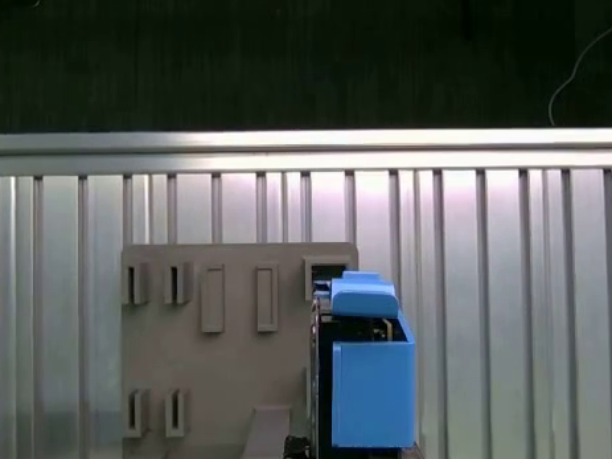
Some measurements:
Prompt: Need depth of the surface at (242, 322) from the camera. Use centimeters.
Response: 45.3cm

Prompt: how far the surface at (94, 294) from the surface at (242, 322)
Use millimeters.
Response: 135mm

